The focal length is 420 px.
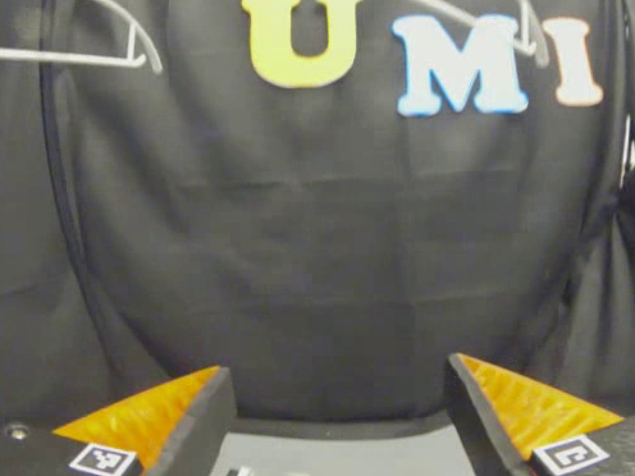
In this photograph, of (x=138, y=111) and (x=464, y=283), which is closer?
(x=138, y=111)

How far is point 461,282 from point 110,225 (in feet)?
2.048

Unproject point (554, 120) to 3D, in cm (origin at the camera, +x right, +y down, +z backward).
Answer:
(40.2, -20.8, -57.9)

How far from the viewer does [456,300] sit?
2.312 ft

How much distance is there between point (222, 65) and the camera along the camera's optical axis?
0.555 meters

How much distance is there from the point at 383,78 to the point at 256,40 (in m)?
0.206

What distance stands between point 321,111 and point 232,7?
0.237 m

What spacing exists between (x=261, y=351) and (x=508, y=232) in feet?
1.673

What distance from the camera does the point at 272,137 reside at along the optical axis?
0.598 m

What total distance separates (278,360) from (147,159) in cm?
47.8

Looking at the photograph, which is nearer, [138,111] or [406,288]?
[138,111]

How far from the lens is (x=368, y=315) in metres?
0.716

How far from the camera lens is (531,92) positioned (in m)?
0.562

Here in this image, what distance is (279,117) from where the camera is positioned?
0.586m

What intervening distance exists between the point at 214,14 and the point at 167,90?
0.154m

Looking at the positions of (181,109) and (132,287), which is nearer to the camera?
(181,109)

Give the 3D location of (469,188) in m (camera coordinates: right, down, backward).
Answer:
(0.246, -0.084, -0.626)

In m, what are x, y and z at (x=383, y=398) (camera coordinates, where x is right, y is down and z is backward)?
(0.134, 0.398, -0.812)

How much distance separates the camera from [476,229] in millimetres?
653

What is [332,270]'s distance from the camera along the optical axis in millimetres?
681

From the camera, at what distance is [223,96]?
57.4cm
